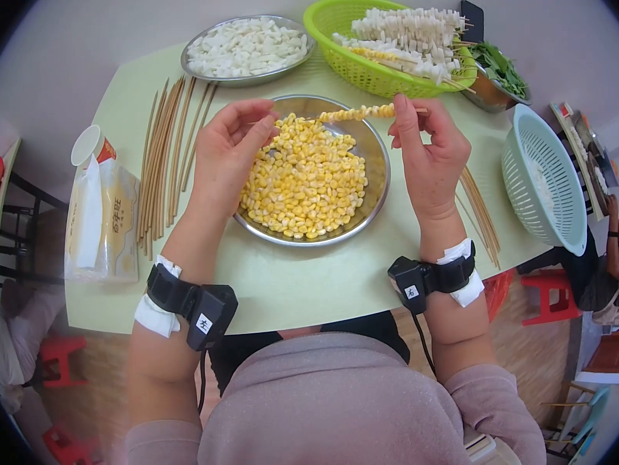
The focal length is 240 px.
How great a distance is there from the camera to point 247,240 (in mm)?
280

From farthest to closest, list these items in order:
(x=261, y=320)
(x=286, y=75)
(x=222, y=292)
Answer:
(x=286, y=75) → (x=261, y=320) → (x=222, y=292)

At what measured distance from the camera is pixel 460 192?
1.088 ft

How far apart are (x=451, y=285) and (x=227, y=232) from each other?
0.27m

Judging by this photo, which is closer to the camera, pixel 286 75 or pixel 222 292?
pixel 222 292

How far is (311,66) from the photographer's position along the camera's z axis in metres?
0.36

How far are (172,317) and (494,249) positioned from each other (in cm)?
46.0

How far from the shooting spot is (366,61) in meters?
0.25

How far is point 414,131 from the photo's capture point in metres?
0.17

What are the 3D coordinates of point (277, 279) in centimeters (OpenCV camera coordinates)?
(-3.8, 5.5, 27.5)

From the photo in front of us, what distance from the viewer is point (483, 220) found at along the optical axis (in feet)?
1.06

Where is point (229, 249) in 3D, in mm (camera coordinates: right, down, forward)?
(-97, 20, 276)

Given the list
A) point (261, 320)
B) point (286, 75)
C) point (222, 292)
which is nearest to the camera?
point (222, 292)

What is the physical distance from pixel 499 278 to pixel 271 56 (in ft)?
4.59

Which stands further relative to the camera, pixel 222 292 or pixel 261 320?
pixel 261 320

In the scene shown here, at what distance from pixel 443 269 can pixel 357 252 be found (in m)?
0.11

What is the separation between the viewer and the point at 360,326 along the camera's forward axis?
499 millimetres

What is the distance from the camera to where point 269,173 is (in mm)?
290

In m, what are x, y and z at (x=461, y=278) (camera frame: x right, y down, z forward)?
(0.165, 0.051, 0.217)

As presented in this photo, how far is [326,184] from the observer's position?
292 millimetres

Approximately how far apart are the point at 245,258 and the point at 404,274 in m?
0.18

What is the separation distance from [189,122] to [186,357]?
323 mm
